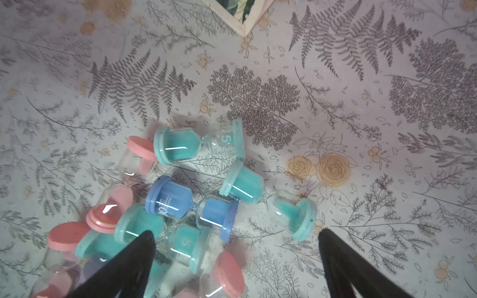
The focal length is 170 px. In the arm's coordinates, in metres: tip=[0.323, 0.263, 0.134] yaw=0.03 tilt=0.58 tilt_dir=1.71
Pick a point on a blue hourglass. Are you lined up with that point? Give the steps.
Blue hourglass: pixel (191, 204)
Where the gripper would land: (242, 204)
Offset right in the image ≈ -0.061 m
Offset up in the image ≈ -0.002 m
Image right, in the arm's axes = (cos(yaw), sin(yaw)) = (cos(0.03), sin(0.03)) = (1.000, 0.030)
Image up, in the arm's axes = (-sin(yaw), cos(yaw)) = (-0.030, 1.000)
Move = offset right * image right + offset up * image up = -0.061 * (1.000, 0.030) + (-0.002) * (-0.030, 1.000) = (-0.061, -0.004) m
Goal = tip + move = (0.323, 0.263) + (-0.061, -0.004) = (0.262, 0.259) m
Length of the move = sqrt((-0.061)^2 + (-0.004)^2) = 0.061 m
Lined up (within 0.02 m)? 0.061 >= 0.02, so no
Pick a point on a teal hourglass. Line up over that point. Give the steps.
Teal hourglass: pixel (245, 185)
Where the gripper would land: (242, 204)
Offset right in the image ≈ 0.004 m
Offset up in the image ≈ 0.021 m
Image right, in the arm's axes = (cos(yaw), sin(yaw)) = (cos(0.03), sin(0.03)) = (1.000, 0.030)
Image up, in the arm's axes = (-sin(yaw), cos(yaw)) = (-0.030, 1.000)
Move = offset right * image right + offset up * image up = 0.004 * (1.000, 0.030) + 0.021 * (-0.030, 1.000) = (0.003, 0.021) m
Goal = tip + move = (0.323, 0.263) + (0.003, 0.021) = (0.326, 0.284) m
Length of the move = sqrt(0.003^2 + 0.021^2) = 0.021 m
Lined up to begin with (within 0.02 m)? 0.021 >= 0.02, so no
